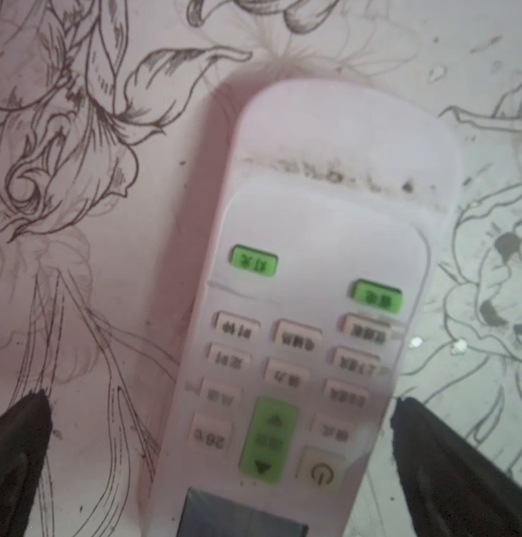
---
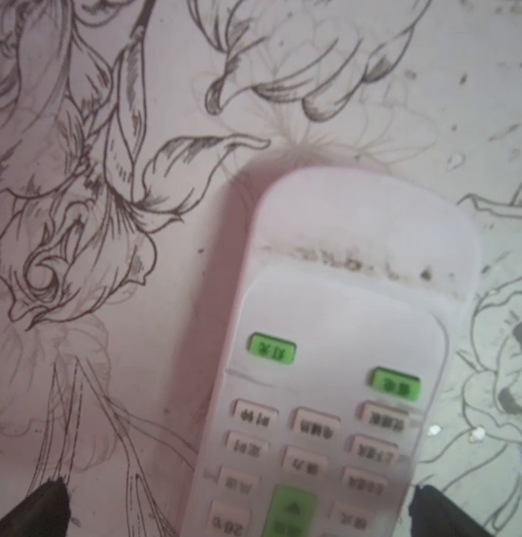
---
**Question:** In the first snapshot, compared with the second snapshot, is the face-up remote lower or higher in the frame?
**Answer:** higher

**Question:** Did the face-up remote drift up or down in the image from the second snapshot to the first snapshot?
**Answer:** up

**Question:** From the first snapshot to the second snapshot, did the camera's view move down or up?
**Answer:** up

